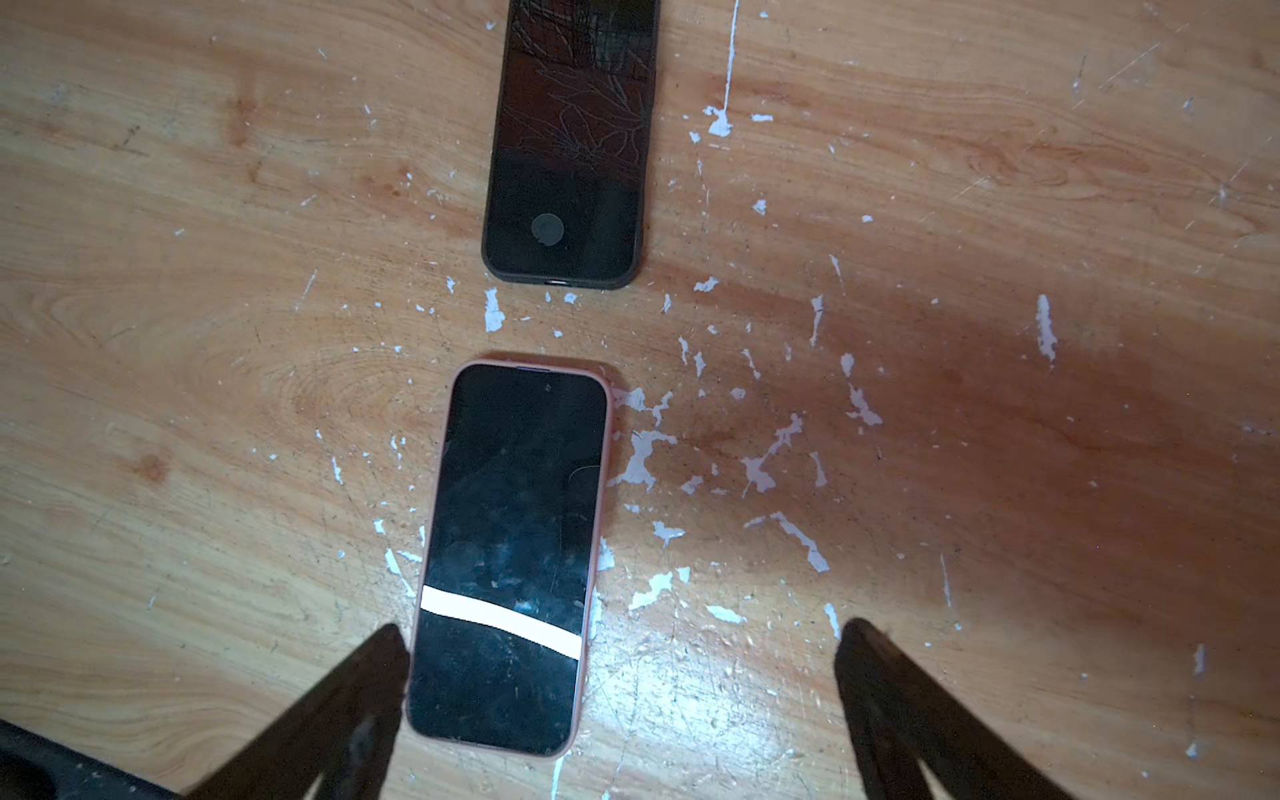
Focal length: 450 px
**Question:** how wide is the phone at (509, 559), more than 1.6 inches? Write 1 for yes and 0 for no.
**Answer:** 1

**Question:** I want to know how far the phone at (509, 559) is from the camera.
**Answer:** Roughly 19.5 centimetres from the viewpoint.

